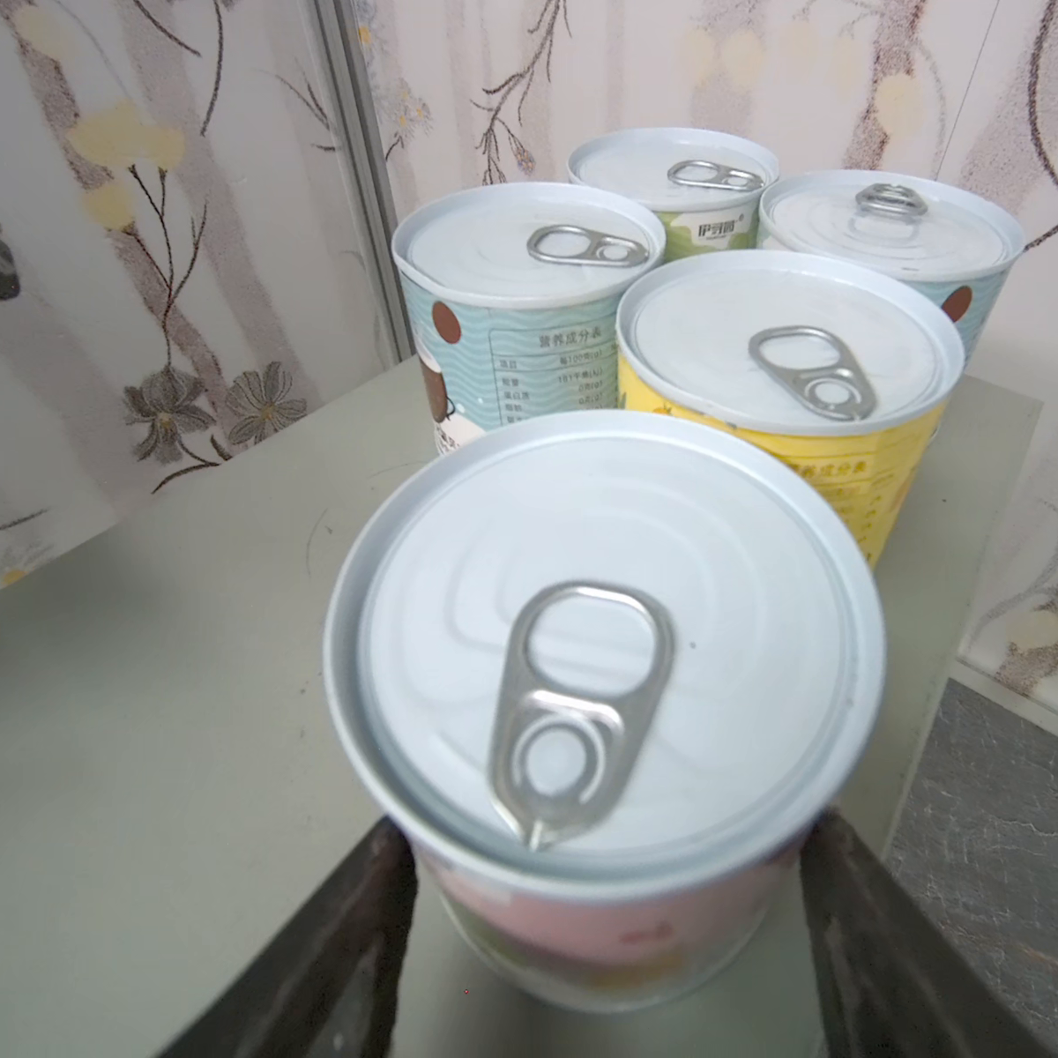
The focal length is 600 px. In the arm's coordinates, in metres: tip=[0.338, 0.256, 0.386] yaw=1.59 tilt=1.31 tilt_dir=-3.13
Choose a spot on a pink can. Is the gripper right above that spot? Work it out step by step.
Pink can: pixel (603, 626)
Going straight down, the gripper lands at: (599, 849)
Error right in the image: about 0.000 m
Error up in the image: about 0.016 m
Image right, in the arm's axes = (cos(yaw), sin(yaw)) = (cos(1.59), sin(1.59)) = (-0.019, 1.000)
Image up, in the arm's axes = (-sin(yaw), cos(yaw)) = (-1.000, -0.019)
Move = error right * image right + error up * image up = 0.000 * (-0.019, 1.000) + 0.016 * (-1.000, -0.019) = (-0.016, 0.000) m
Target = tip + move = (0.338, 0.256) + (-0.016, 0.000) = (0.322, 0.256) m
Distance to move = sqrt((-0.016)^2 + 0.000^2) = 0.016 m
Lined up (within 0.02 m)? 0.016 < 0.02, so yes
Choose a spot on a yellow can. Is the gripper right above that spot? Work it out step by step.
Yellow can: pixel (797, 350)
Going straight down, the gripper lands at: (599, 849)
Error right in the image: about 0.044 m
Error up in the image: about 0.083 m
Image right, in the arm's axes = (cos(yaw), sin(yaw)) = (cos(1.59), sin(1.59)) = (-0.019, 1.000)
Image up, in the arm's axes = (-sin(yaw), cos(yaw)) = (-1.000, -0.019)
Move = error right * image right + error up * image up = 0.044 * (-0.019, 1.000) + 0.083 * (-1.000, -0.019) = (-0.084, 0.042) m
Target = tip + move = (0.338, 0.256) + (-0.084, 0.042) = (0.254, 0.298) m
Distance to move = sqrt((-0.084)^2 + 0.042^2) = 0.094 m
Lined up (within 0.02 m)? 0.094 >= 0.02, so no
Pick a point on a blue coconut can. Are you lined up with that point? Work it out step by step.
Blue coconut can: pixel (521, 262)
Going straight down, the gripper lands at: (599, 849)
Error right in the image: about -0.022 m
Error up in the image: about 0.126 m
Image right, in the arm's axes = (cos(yaw), sin(yaw)) = (cos(1.59), sin(1.59)) = (-0.019, 1.000)
Image up, in the arm's axes = (-sin(yaw), cos(yaw)) = (-1.000, -0.019)
Move = error right * image right + error up * image up = -0.022 * (-0.019, 1.000) + 0.126 * (-1.000, -0.019) = (-0.126, -0.024) m
Target = tip + move = (0.338, 0.256) + (-0.126, -0.024) = (0.212, 0.232) m
Distance to move = sqrt((-0.126)^2 + (-0.024)^2) = 0.128 m
Lined up (within 0.02 m)? 0.128 >= 0.02, so no
